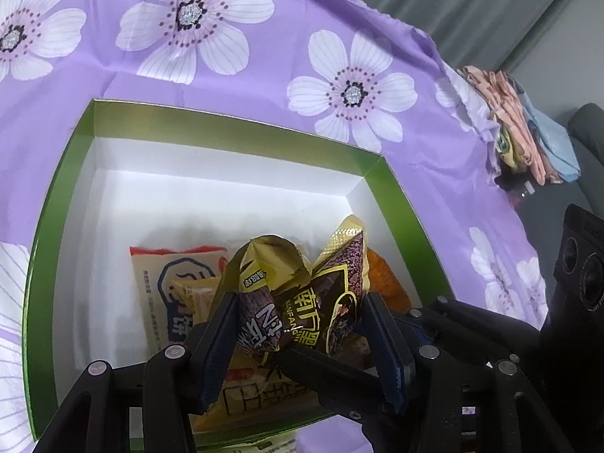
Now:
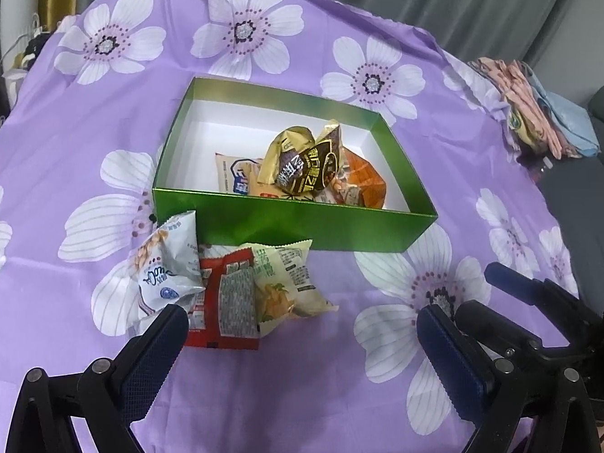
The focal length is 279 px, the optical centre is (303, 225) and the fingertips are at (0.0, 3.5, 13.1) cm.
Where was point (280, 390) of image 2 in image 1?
out of view
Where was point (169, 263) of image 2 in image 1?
out of view
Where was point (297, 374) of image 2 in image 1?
out of view
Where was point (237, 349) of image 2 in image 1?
out of view
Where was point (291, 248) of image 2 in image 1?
[282, 446]
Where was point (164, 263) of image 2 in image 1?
out of view
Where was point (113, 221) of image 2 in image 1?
[7, 390]
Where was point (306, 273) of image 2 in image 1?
out of view
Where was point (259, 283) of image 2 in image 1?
out of view
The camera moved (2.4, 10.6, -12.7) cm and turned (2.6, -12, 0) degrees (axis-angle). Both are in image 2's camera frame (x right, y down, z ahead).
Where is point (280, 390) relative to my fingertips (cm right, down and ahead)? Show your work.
Match in image 1: out of view, so can't triangulate
Estimated depth ≈ 18.5 cm
Right of the camera ≈ -1.8 cm
Down from the camera ≈ 12.6 cm
Offset = (right, down, depth) − fingertips = (-1.8, 12.6, 18.5) − (0.0, 3.5, 13.1) = (-1.8, 9.1, 5.4) cm
Is that point where the fingertips would close? no
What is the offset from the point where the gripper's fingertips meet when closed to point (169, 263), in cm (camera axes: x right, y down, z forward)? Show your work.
Match in image 1: out of view, so can't triangulate
Estimated depth ≈ 18.1 cm
Right of the camera ≈ -9.5 cm
Down from the camera ≈ 2.7 cm
Offset = (right, down, depth) − fingertips = (-9.5, 2.7, 18.1) − (0.0, 3.5, 13.1) = (-9.5, -0.8, 5.0) cm
Is that point where the fingertips would close? no
